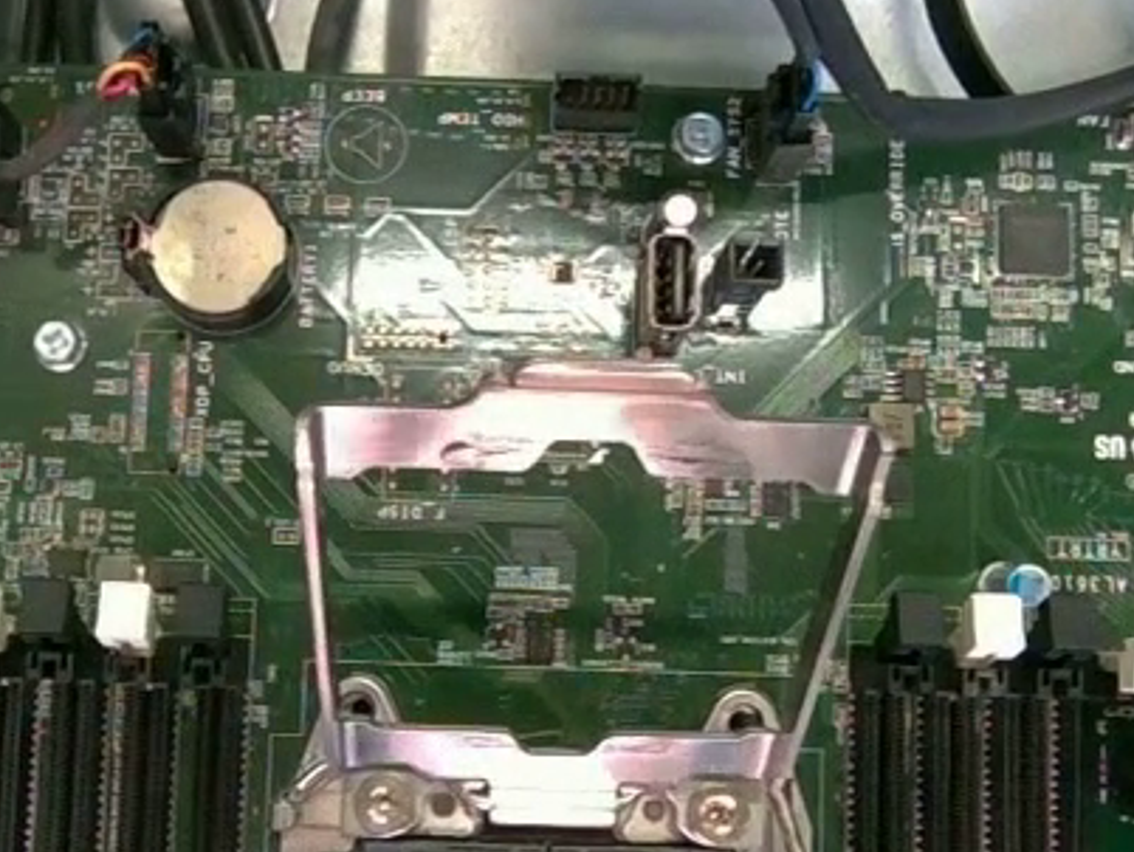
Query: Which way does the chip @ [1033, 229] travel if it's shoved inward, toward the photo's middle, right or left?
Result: Left.
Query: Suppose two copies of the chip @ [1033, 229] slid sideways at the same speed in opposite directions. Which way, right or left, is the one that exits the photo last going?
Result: Left.
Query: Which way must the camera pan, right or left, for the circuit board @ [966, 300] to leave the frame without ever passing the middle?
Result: Left.
